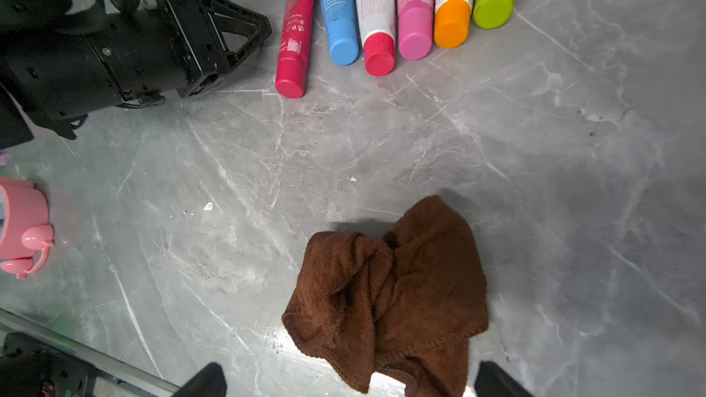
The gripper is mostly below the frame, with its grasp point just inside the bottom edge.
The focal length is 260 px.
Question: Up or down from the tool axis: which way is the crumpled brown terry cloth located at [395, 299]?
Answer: down

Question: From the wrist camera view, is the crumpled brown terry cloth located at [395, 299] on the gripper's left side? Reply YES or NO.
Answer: NO

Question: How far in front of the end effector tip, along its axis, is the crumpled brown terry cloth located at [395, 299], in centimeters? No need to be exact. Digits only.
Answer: 10

